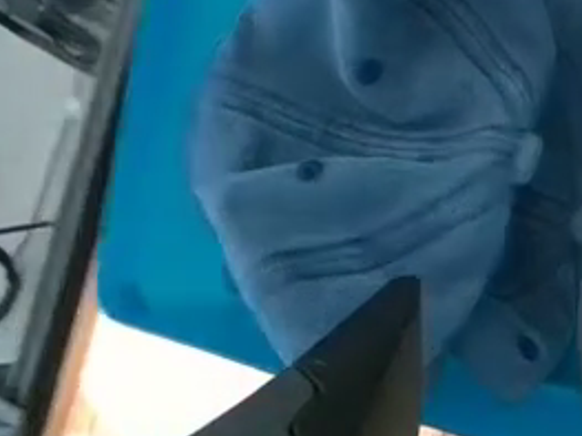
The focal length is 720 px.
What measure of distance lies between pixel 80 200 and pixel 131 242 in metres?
0.094

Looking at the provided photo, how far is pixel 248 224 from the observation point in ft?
0.750

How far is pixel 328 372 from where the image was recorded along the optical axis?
0.075 m

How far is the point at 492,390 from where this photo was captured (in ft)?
0.772

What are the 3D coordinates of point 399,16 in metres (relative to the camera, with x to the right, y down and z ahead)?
(0.034, -0.064, 0.224)

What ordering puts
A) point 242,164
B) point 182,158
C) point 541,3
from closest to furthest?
point 541,3 < point 242,164 < point 182,158

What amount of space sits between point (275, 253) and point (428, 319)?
50mm

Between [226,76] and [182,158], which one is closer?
[226,76]

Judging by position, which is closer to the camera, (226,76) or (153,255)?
(226,76)

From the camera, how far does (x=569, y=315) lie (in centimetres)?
25.8

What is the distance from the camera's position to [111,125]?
43.7 cm

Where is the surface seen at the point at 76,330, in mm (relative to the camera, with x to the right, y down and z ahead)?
(-122, 66, 458)

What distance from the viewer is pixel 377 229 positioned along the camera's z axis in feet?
0.722

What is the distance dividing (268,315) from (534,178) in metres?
0.116

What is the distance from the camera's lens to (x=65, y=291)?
1.480 ft

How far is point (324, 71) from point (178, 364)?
214 mm

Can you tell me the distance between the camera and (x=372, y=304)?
96mm

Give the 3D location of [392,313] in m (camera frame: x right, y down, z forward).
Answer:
(0.013, 0.012, 0.091)

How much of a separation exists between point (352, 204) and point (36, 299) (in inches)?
11.56

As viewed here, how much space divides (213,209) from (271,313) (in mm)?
42

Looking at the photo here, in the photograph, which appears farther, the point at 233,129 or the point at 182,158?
the point at 182,158

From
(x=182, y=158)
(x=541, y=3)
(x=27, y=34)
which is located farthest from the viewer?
(x=27, y=34)

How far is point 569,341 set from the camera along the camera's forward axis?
0.850ft
